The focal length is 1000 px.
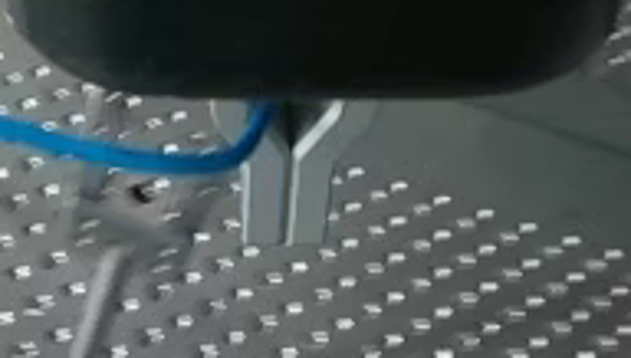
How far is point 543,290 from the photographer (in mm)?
428

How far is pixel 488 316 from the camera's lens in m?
0.408

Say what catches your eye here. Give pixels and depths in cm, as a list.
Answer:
- thin post [90, 333]: 27.0 cm

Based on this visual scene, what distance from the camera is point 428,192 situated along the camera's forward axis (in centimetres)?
44.3

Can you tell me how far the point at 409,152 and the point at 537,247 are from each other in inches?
2.68

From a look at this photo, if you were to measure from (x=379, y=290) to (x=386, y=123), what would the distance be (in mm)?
96

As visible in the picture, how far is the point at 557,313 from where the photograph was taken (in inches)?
16.63

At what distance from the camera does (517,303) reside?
1.372 ft

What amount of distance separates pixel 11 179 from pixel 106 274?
0.450 feet

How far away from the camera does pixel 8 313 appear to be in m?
0.333

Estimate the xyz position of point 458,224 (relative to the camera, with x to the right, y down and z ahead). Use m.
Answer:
(0.061, 0.020, 0.437)

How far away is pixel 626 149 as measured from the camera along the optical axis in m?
0.510

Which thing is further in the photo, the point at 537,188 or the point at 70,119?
the point at 537,188

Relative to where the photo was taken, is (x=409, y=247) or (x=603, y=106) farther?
(x=603, y=106)

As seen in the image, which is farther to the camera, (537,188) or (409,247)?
(537,188)

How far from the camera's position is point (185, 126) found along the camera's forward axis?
41.8 cm

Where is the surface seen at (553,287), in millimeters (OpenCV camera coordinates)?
(98, 45, 433)

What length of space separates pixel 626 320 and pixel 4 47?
0.283 m
